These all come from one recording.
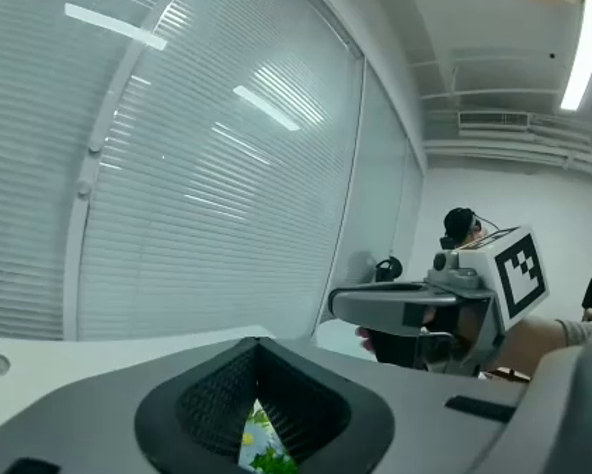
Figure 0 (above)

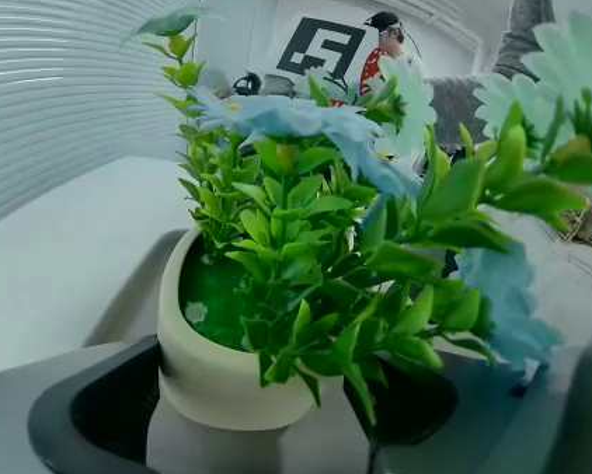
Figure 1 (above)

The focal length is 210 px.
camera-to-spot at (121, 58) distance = 14.1 in.
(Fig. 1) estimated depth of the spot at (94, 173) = 12.6 in.
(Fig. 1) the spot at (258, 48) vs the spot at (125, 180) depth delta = 55.1 in.
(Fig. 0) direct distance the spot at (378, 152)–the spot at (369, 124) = 9.0 in.
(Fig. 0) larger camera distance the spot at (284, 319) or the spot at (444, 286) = The spot at (284, 319).
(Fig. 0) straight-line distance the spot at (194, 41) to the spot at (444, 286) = 31.5 in.
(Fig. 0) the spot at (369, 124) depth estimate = 52.1 in.
